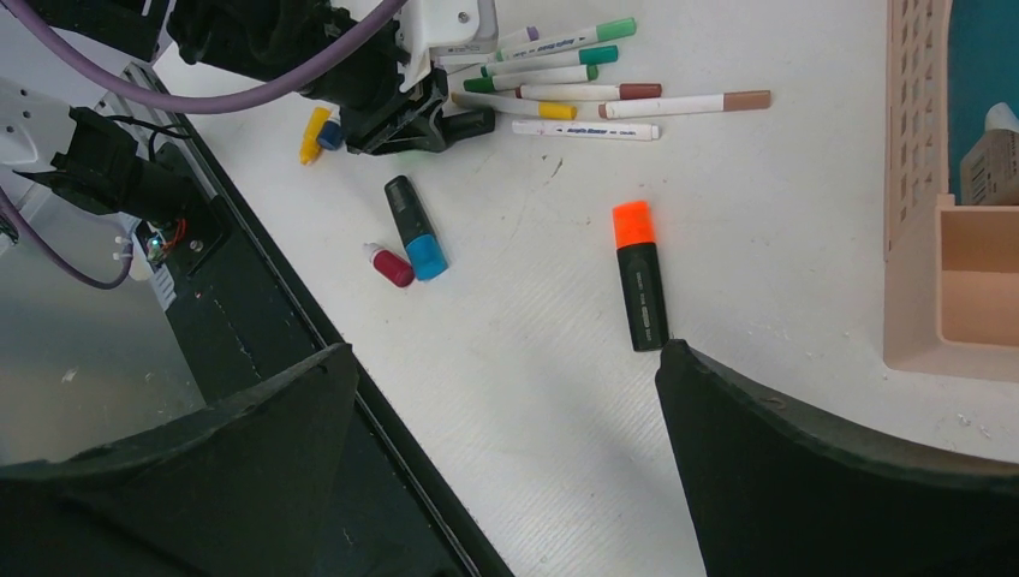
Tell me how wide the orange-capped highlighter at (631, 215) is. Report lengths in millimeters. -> around 26 mm
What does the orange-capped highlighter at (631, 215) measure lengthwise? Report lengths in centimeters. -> around 10 cm
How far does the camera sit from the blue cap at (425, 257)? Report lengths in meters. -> around 0.43 m
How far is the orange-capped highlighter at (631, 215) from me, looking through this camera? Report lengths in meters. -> around 0.37 m
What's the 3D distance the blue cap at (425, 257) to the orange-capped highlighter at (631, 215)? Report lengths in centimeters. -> around 17 cm
